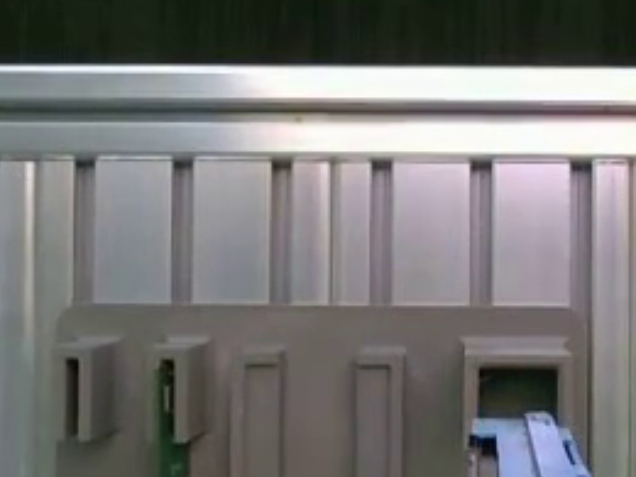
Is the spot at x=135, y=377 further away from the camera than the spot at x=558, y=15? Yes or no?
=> No
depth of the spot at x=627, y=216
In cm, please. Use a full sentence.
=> Measured from the camera, the spot at x=627, y=216 is 37.0 cm away.
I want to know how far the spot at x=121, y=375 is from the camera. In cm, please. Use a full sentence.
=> The depth of the spot at x=121, y=375 is 39.2 cm.
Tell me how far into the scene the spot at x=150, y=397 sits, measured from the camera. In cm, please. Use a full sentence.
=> In this image, the depth of the spot at x=150, y=397 is roughly 38.9 cm.
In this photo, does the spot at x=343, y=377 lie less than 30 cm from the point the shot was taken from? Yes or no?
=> No
